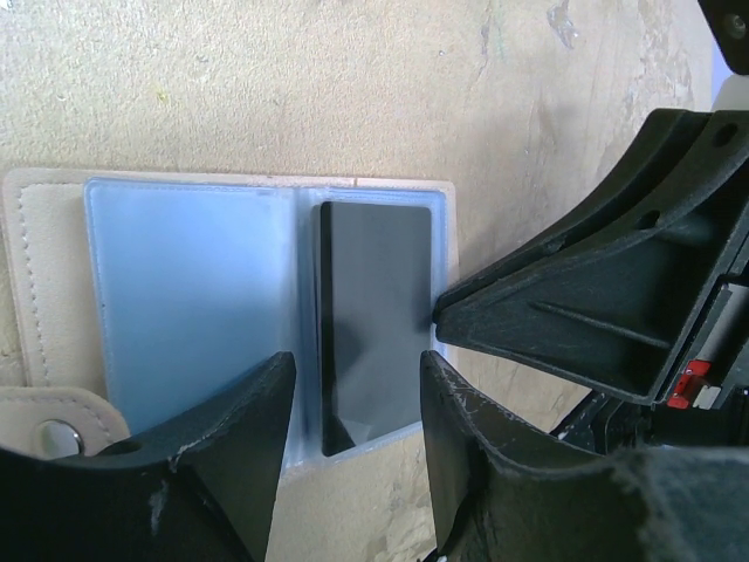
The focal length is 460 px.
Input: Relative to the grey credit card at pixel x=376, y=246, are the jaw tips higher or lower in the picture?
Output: Lower.
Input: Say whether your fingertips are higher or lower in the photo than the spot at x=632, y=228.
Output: Lower.
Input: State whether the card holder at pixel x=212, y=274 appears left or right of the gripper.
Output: Left.
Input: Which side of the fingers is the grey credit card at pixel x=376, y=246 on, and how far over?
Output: Right 0.7 cm.
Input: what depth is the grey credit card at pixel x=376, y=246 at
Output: 16.6 cm.
